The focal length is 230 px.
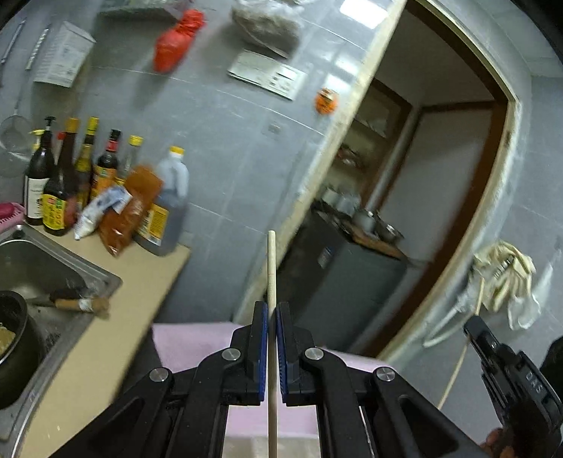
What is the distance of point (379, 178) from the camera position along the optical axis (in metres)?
1.83

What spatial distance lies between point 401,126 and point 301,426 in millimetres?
2146

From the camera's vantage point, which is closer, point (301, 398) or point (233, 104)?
point (301, 398)

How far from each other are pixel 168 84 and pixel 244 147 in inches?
10.84

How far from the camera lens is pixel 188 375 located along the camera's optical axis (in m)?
0.07

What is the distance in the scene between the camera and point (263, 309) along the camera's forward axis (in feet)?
0.37

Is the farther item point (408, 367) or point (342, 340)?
point (342, 340)

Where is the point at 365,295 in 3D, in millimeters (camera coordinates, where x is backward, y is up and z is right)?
(-1198, -360, 470)

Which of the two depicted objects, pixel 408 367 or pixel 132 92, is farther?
pixel 408 367

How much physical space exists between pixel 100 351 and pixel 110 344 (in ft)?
0.07

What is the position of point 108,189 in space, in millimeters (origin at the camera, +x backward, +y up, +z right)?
(-450, 109, -422)

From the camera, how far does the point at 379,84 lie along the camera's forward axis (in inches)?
62.20

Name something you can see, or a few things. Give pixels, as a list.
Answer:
- pale wooden chopstick (271, 266)
- steel sink (40, 259)
- white utensil holder (247, 455)

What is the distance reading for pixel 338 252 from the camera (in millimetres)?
1088

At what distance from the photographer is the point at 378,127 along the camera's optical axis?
176.9 centimetres

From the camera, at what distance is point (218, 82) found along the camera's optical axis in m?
0.48

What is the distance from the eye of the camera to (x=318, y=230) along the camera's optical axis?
53.73 inches

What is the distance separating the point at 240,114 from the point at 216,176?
6.66 inches
